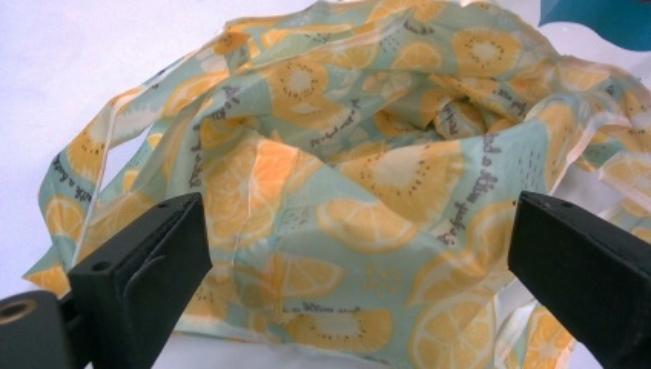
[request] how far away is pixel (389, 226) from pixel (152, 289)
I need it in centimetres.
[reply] 5.8 cm
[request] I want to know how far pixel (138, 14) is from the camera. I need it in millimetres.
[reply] 272 mm
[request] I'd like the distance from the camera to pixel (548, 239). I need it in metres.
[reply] 0.076 m
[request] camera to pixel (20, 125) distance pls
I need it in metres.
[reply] 0.213 m
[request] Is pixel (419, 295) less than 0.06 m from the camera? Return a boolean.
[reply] False
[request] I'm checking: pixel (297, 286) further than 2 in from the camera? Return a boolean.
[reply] True
